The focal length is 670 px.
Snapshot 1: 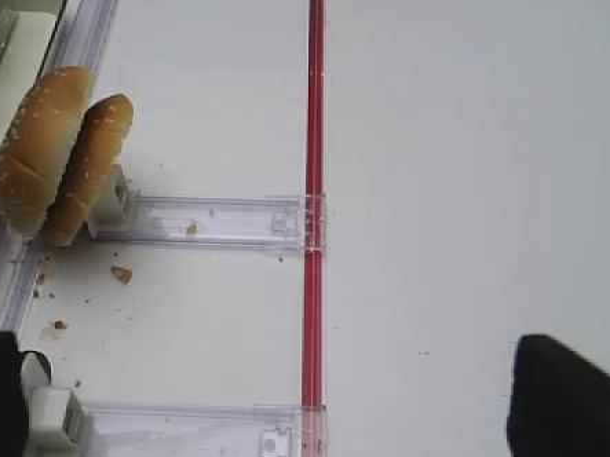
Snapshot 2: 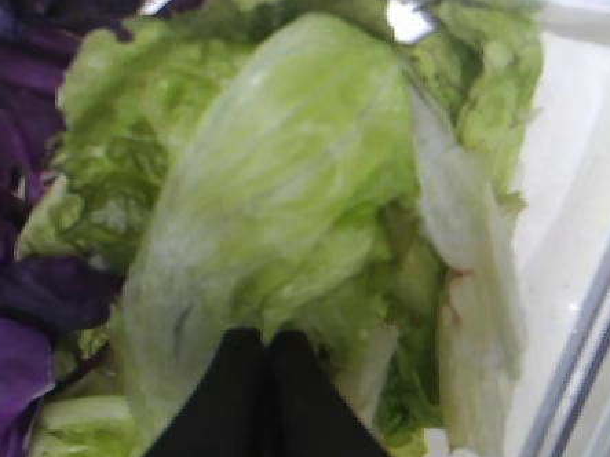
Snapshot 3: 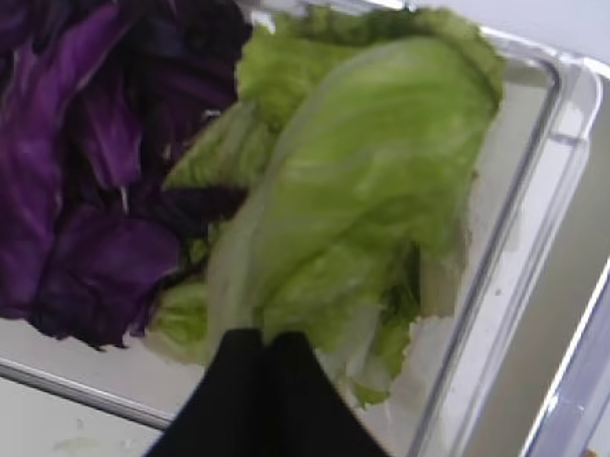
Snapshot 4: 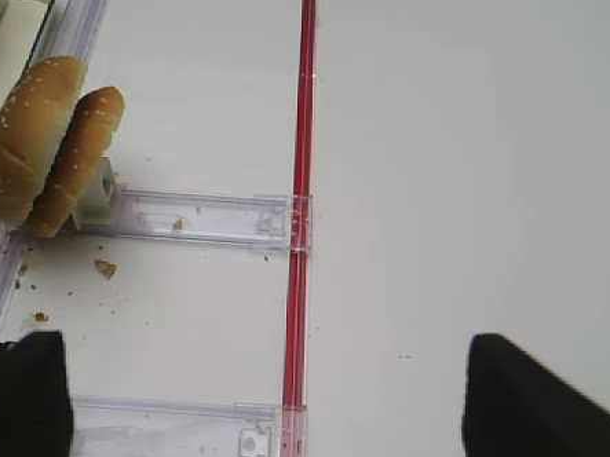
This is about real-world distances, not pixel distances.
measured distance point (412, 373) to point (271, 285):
8.9 centimeters
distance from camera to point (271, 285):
38.1 centimeters
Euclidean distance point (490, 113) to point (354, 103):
9.4 centimeters
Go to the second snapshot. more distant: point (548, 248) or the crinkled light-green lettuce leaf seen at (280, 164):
Point (548, 248)
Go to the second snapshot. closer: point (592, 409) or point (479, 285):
Point (479, 285)
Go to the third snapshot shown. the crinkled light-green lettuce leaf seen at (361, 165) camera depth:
10.8 centimeters
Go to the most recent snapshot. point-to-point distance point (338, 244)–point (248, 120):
11.2 centimeters
